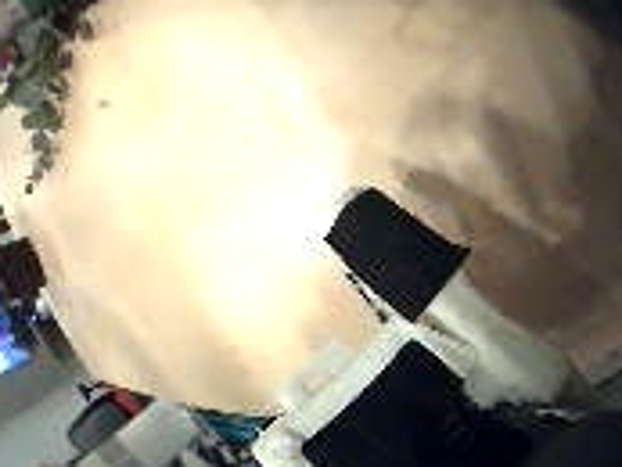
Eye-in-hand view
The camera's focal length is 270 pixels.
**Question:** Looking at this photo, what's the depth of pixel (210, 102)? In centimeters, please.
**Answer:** About 9.9cm

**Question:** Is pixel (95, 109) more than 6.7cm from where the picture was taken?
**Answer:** Yep

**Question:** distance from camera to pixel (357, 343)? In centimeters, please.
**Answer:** About 12.3cm

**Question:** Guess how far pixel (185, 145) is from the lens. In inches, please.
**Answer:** About 4.5in

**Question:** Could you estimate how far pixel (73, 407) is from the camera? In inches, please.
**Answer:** About 62.6in

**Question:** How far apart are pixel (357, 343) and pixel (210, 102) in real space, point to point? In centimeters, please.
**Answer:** About 12.4cm

